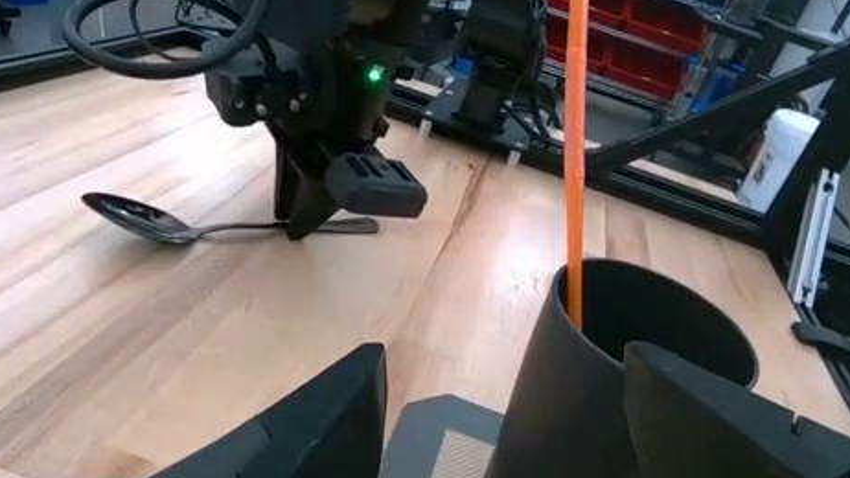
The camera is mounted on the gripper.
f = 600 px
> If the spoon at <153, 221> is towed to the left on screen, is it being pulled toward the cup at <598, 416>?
no
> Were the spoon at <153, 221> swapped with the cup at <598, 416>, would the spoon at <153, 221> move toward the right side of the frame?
yes
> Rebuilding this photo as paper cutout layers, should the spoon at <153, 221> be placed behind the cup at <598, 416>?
yes
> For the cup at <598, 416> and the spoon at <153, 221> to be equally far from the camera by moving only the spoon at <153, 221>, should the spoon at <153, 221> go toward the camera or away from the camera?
toward the camera
